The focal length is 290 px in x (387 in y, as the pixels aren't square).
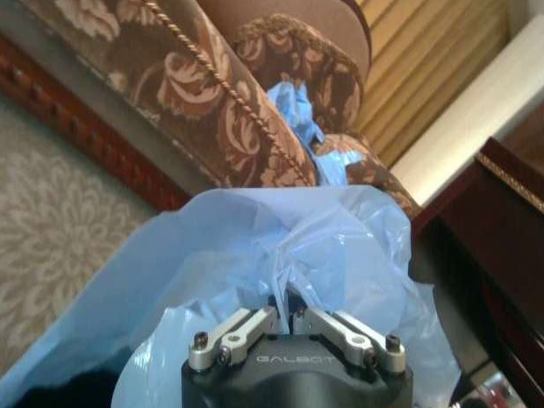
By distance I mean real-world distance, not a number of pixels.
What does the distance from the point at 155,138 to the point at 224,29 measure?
0.828 m

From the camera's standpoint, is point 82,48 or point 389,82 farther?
point 389,82

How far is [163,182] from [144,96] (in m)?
0.235

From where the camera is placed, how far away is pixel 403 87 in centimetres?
296.5

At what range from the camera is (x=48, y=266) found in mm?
585

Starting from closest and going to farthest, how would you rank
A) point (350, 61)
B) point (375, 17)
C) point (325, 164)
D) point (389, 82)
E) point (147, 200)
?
1. point (147, 200)
2. point (325, 164)
3. point (350, 61)
4. point (375, 17)
5. point (389, 82)

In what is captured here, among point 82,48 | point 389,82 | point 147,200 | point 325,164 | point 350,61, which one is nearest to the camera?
point 82,48

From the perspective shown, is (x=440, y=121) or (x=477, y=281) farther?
(x=440, y=121)

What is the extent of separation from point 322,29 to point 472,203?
131.3 centimetres

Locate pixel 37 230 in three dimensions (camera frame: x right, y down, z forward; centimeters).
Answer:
(-50.1, 4.2, 60.5)

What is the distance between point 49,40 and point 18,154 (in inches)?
8.70

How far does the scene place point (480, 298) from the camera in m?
0.606

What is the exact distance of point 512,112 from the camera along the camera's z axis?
240.5cm

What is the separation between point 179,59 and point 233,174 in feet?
0.831

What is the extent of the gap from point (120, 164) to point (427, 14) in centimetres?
293.5

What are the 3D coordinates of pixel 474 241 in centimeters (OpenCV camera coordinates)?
(42.5, 5.9, 59.4)

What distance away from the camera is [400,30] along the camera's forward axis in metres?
2.674

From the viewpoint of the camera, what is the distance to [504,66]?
8.867 ft

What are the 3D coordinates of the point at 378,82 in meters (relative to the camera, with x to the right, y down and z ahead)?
(1.075, -0.915, 2.877)

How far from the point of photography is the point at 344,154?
1363mm

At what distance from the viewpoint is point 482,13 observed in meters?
2.759

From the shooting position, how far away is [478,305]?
61.4 centimetres

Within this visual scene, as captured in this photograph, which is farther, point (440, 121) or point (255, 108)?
point (440, 121)
